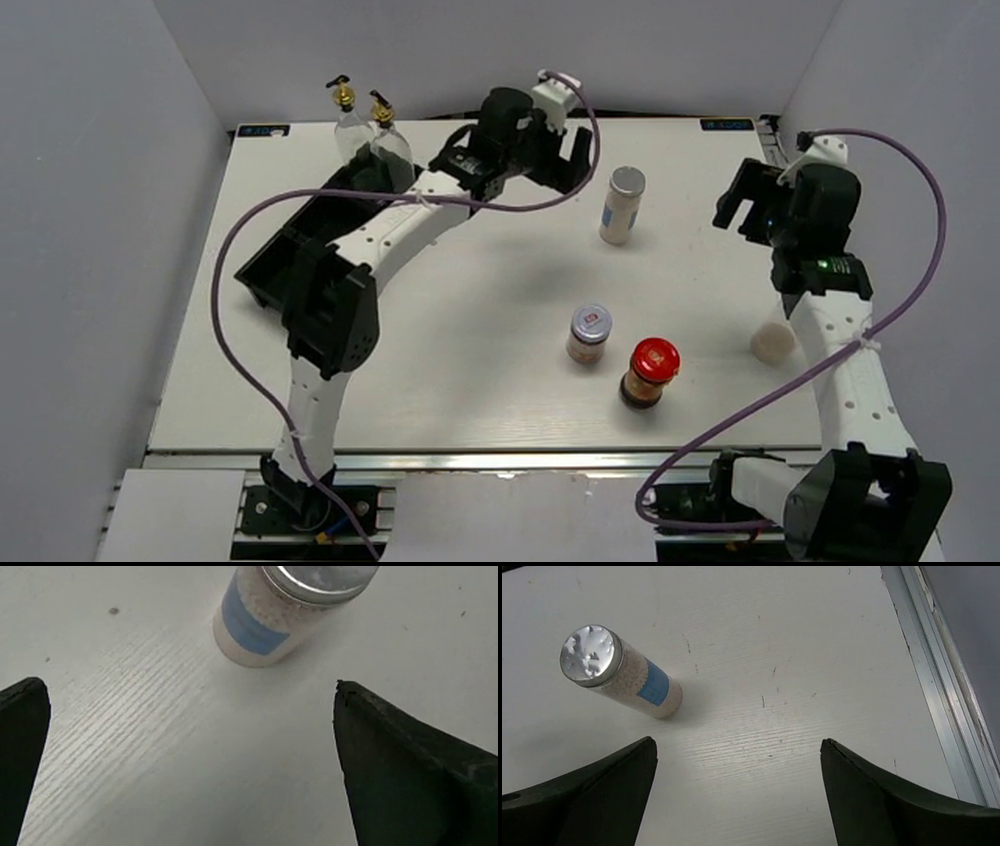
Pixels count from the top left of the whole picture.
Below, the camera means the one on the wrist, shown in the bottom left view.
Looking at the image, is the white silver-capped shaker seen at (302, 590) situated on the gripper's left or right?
right
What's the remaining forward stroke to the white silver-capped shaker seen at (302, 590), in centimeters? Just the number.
8
